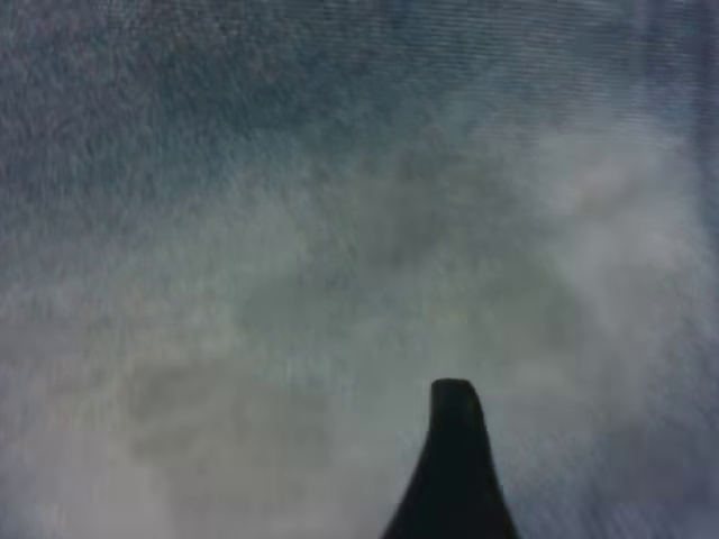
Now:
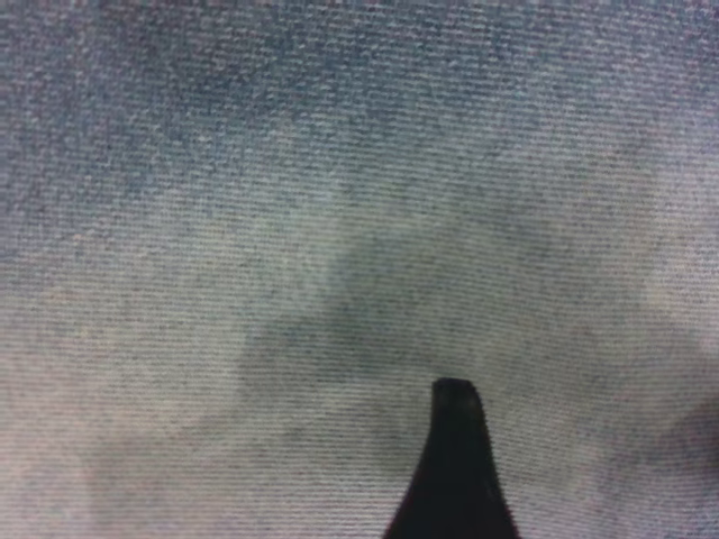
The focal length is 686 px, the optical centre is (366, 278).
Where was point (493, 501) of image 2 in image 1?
on the gripper
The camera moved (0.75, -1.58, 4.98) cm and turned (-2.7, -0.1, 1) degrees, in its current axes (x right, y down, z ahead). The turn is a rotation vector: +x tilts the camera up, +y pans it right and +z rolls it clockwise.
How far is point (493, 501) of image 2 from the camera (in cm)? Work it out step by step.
Same point in image 1: it moves with the camera, so can't triangulate
Estimated depth ≈ 8.9 cm
